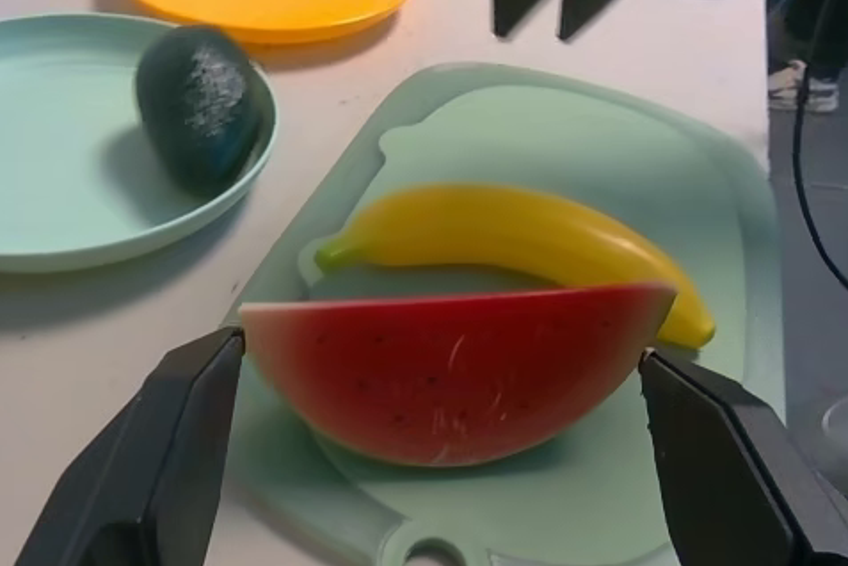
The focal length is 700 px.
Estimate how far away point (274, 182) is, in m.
0.349
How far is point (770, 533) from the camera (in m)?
0.083
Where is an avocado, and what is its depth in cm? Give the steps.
Pixel: (196, 82)
Edges: (140, 114), (256, 107)
Apparent span = sqrt((256 - 140)^2 + (114 - 107)^2) = 116 px
True span: about 5.3 cm
Distance from the camera = focal length * true span / apparent span = 700 * 5.3 / 116 = 32.0 cm
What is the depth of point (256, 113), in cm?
34.1
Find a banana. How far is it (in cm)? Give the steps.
Pixel: (520, 230)
Edges: (354, 216), (694, 286)
Apparent span = sqrt((694 - 354)^2 + (286 - 216)^2) = 347 px
True span: about 14.4 cm
Distance from the camera = focal length * true span / apparent span = 700 * 14.4 / 347 = 29.0 cm
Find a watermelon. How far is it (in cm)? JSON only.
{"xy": [461, 378], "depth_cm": 21.4}
